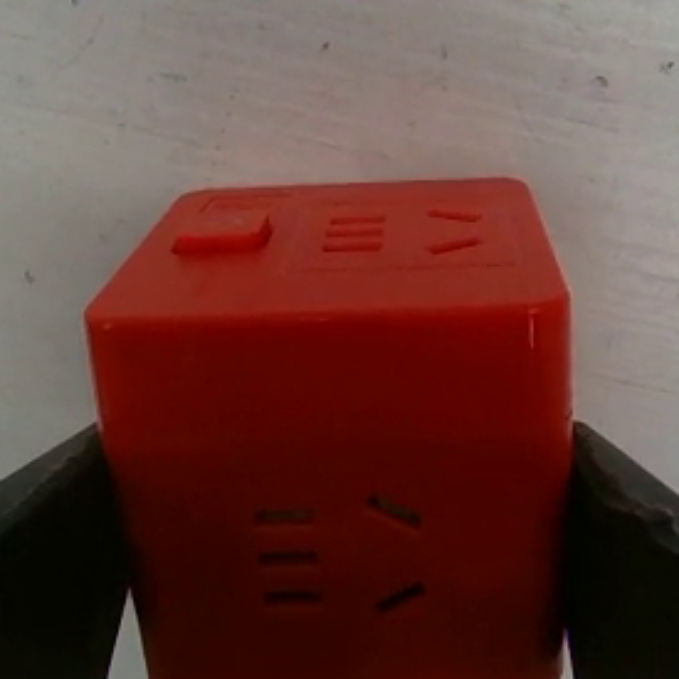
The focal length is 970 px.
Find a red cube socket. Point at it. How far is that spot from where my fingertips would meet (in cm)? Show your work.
Where the fingertips would meet: pixel (347, 443), depth ≈ 14.9 cm
Red cube socket: pixel (329, 364), depth ≈ 11.4 cm
Ahead = object depth − fingertip depth = 11.4 − 14.9 = -3.5 cm
Right of the fingertips ≈ -0.1 cm
Down from the fingertips ≈ -1.3 cm
Total distance = √(ahead² + right² + down²) = √((-3.5)² + (-0.1)² + (-1.3)²) = 3.7 cm
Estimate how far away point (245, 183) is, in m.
0.167
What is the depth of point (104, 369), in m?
0.115
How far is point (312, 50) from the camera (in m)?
0.158
